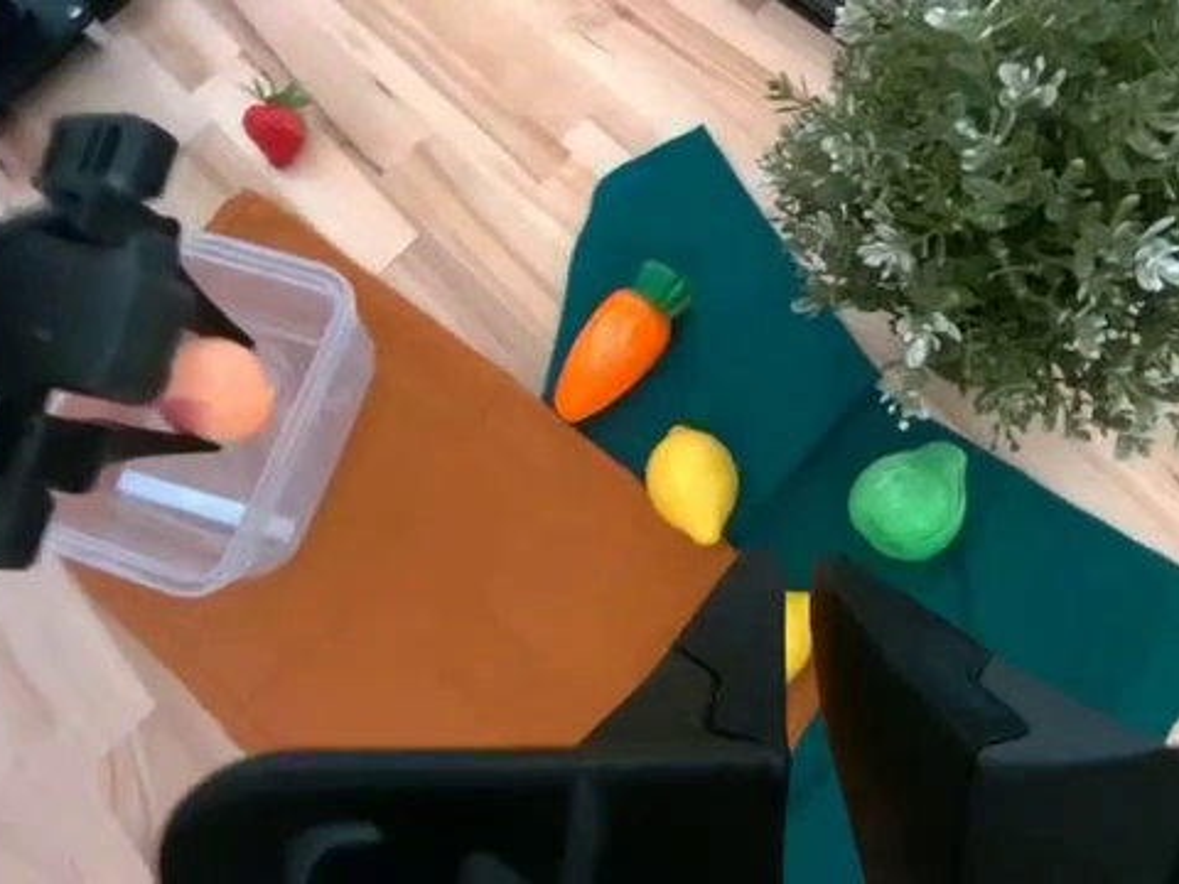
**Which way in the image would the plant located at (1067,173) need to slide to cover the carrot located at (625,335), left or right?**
Left.

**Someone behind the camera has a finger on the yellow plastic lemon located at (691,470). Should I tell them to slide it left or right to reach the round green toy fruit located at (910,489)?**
Right.

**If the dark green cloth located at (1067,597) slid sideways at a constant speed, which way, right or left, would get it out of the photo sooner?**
Right.

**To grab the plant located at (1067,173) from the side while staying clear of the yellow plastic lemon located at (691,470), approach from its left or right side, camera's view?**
Right.

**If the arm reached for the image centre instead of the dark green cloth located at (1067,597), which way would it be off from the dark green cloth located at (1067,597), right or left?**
Left.

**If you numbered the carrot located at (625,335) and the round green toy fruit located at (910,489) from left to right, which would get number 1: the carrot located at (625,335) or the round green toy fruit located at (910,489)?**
The carrot.

